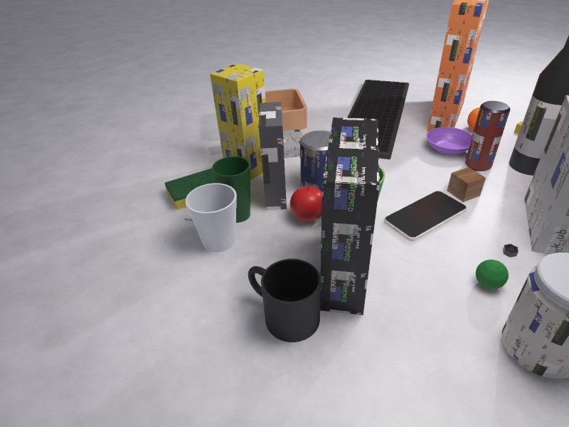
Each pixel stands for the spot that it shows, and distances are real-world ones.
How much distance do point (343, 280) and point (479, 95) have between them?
34.63 inches

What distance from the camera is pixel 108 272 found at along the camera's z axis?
2.146 ft

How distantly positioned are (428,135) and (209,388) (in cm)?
70.9

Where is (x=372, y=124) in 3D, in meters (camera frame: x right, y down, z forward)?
(0.118, -0.119, 0.542)

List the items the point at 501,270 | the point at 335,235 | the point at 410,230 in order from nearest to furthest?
the point at 335,235 → the point at 501,270 → the point at 410,230

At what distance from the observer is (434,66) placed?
4.383ft

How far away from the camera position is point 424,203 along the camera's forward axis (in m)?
0.75

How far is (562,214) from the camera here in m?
0.60

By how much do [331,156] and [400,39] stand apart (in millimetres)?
1330

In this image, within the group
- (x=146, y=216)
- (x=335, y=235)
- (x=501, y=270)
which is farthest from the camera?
(x=146, y=216)

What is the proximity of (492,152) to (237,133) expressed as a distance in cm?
50.8

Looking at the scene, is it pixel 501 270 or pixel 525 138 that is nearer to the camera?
pixel 501 270

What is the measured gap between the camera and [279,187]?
734 mm

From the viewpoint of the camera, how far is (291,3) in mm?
2197

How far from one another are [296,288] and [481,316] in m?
0.26

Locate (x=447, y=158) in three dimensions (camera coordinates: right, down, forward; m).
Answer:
(0.357, -0.121, 0.885)

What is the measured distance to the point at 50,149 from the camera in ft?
3.27

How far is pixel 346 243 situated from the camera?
0.49 m

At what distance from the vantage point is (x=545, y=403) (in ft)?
1.52

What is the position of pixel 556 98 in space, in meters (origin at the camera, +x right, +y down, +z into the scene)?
(0.486, -0.205, 0.723)

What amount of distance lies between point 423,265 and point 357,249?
19.9cm

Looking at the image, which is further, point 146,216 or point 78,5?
point 78,5
